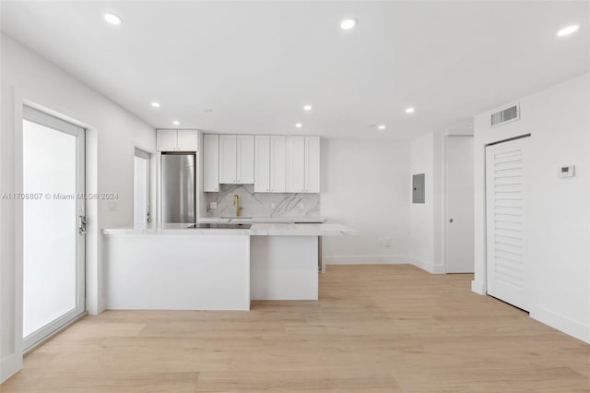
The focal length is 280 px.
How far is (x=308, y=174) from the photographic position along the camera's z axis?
16.8 feet

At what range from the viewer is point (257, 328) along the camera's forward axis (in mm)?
2695

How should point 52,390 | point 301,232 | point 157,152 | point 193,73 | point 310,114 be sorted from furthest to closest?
1. point 157,152
2. point 310,114
3. point 301,232
4. point 193,73
5. point 52,390

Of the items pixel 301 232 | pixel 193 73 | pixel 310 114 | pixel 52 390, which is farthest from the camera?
pixel 310 114

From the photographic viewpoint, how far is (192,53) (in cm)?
217

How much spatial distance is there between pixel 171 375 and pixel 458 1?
9.86 ft

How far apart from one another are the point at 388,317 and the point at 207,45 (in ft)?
9.94

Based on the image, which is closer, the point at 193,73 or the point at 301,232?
the point at 193,73

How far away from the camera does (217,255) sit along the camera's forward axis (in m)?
3.16

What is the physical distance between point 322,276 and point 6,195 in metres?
3.82

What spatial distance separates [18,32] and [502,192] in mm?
4802

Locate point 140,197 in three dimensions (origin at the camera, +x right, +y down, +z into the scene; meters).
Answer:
(-2.36, 0.02, 4.30)

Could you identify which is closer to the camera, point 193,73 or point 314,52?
point 314,52

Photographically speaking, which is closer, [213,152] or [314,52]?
[314,52]

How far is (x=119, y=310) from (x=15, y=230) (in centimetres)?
150

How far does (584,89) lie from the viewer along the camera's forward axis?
2.53 metres

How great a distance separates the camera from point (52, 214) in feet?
8.38

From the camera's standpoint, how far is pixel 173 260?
3.15m

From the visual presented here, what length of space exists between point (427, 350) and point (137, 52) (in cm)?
332

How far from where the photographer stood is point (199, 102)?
11.0ft

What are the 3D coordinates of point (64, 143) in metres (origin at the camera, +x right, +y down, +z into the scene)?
(-2.22, -0.51, 2.72)

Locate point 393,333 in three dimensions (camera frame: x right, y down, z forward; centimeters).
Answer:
(91, 128, 262)

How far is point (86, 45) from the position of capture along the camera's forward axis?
2086 millimetres
